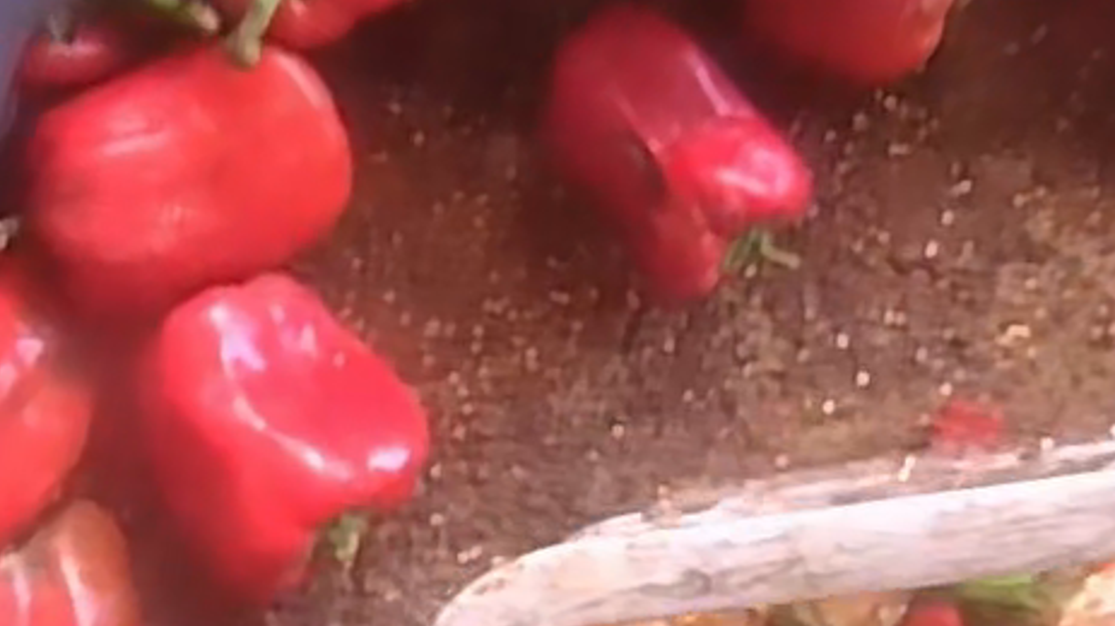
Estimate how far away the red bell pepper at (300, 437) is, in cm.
55.8
